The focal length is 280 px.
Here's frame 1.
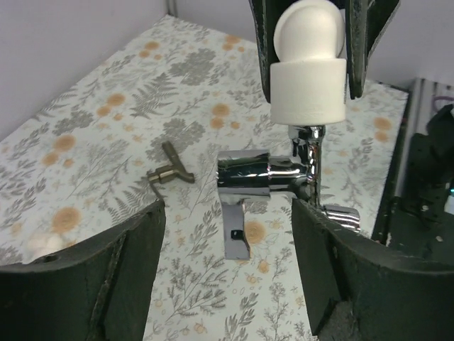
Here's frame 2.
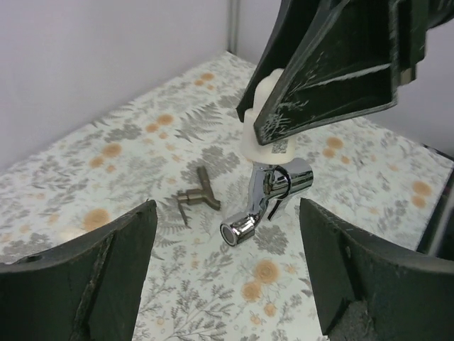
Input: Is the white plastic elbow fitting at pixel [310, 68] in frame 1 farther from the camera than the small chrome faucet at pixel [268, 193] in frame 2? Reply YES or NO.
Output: NO
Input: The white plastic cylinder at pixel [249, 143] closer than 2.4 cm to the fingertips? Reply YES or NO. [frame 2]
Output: NO
